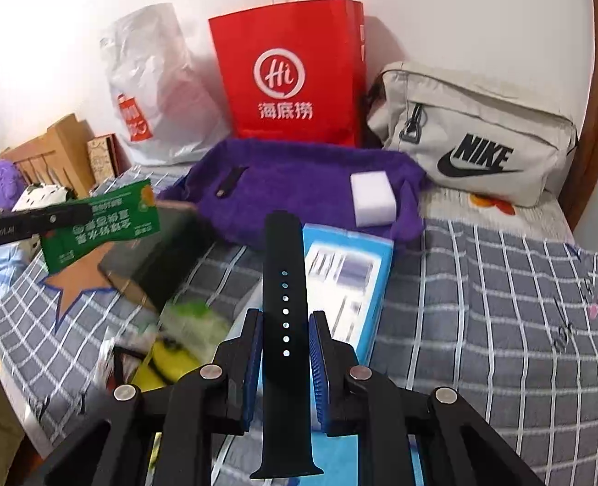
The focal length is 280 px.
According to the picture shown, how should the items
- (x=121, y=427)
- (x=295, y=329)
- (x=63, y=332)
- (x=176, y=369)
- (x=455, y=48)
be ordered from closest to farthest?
(x=121, y=427) → (x=295, y=329) → (x=176, y=369) → (x=63, y=332) → (x=455, y=48)

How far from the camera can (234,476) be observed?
162 mm

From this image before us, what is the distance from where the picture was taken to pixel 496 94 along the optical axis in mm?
296

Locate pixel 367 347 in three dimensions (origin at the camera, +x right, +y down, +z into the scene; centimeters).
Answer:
(4.9, 7.4, 18.7)

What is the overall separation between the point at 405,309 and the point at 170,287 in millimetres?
250

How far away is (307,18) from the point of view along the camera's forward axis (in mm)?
306

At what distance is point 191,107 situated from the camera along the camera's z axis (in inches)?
17.25

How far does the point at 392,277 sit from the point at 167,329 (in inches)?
9.05

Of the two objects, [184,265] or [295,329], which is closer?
[295,329]

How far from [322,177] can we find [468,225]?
0.749 ft

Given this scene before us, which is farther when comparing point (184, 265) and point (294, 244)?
point (184, 265)

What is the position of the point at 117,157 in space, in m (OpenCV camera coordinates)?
(-0.623, -0.298, 0.796)

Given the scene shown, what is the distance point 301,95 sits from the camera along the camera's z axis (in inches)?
15.70

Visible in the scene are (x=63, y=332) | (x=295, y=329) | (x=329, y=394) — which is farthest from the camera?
(x=63, y=332)

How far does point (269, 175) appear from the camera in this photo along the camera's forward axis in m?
0.445

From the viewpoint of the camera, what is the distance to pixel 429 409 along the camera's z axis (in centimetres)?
6.4

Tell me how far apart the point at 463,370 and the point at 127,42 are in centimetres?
62.6

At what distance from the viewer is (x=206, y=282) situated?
1.006 ft

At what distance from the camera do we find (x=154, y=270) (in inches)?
10.31

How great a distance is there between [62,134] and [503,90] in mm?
1190

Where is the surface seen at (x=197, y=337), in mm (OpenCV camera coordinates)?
(-79, 75, 204)

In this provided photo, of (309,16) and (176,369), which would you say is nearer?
(176,369)

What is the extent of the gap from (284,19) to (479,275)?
0.428 metres
